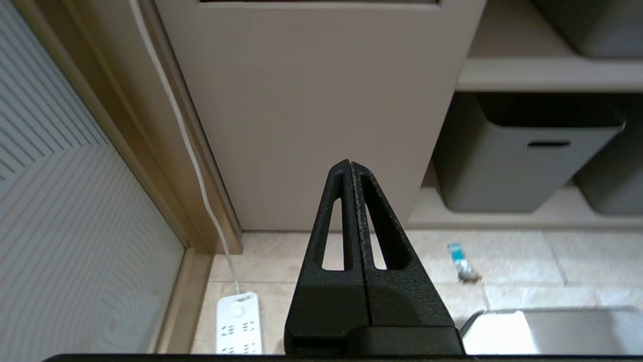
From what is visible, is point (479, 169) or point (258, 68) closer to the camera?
point (258, 68)

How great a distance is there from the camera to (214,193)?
62.0 centimetres

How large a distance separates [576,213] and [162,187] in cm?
96.5

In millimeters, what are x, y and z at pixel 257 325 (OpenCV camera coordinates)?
(-130, 291, 679)

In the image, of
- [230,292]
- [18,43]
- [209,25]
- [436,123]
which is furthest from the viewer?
[230,292]

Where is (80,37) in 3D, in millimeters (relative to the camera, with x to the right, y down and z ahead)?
(-267, -164, 365)

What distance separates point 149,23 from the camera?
39.2cm

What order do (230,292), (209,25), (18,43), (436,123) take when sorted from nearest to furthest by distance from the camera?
(18,43) → (209,25) → (436,123) → (230,292)

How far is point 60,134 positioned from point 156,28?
16.8 centimetres

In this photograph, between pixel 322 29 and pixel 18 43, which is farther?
pixel 322 29

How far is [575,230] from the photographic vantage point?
837 millimetres

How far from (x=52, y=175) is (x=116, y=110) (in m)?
0.120

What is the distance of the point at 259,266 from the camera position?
0.794m

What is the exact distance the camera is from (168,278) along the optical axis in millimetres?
621

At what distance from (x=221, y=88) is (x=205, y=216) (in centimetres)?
30.2

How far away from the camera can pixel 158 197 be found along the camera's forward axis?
22.07 inches

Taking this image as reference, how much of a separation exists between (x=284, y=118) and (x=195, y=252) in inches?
14.66

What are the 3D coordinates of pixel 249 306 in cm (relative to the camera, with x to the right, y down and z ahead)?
(-15.2, 25.9, 70.2)

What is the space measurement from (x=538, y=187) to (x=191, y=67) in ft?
2.429

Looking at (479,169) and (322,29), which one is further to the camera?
(479,169)

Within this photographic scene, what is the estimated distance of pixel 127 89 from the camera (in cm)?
43.7

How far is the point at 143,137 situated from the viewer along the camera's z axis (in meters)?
0.500

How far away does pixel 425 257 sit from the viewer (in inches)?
31.58
